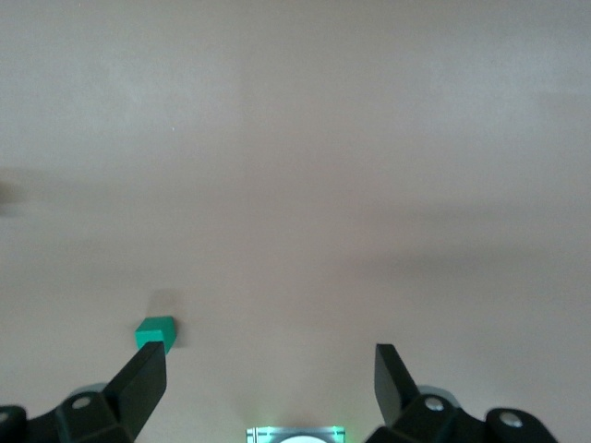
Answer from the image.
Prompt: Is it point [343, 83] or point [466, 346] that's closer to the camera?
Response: point [343, 83]

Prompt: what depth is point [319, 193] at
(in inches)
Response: 23.4 in

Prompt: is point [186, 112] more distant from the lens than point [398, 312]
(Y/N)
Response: N

